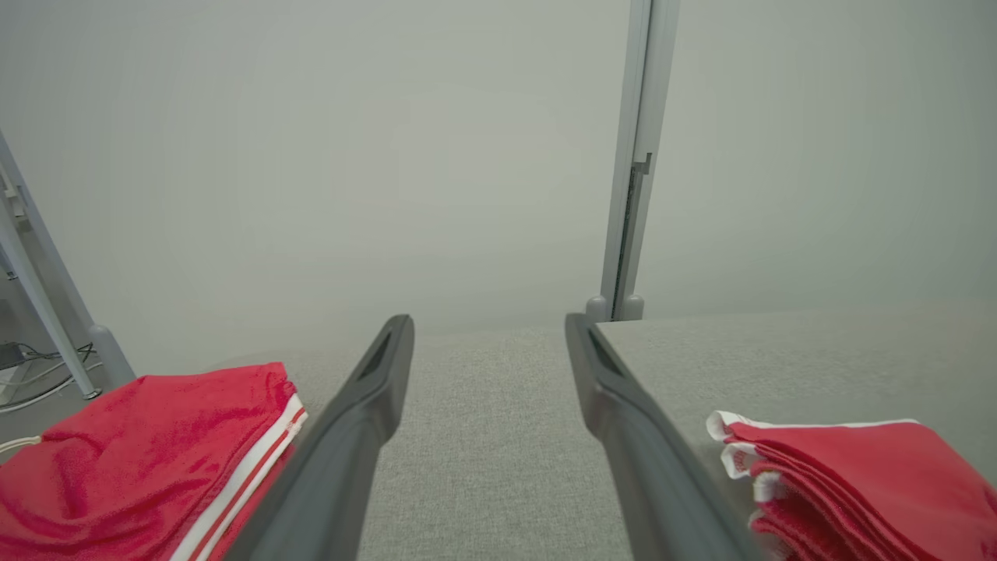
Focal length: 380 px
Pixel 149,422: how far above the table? Approximately 5.7 centimeters
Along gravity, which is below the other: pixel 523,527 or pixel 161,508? Pixel 523,527
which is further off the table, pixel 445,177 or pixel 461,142 Pixel 461,142
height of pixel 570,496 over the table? Approximately 0.0 centimeters
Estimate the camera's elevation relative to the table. Approximately 19.7 centimeters
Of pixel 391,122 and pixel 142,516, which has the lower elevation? Pixel 142,516
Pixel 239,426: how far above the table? Approximately 3.9 centimeters
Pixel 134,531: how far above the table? Approximately 3.3 centimeters
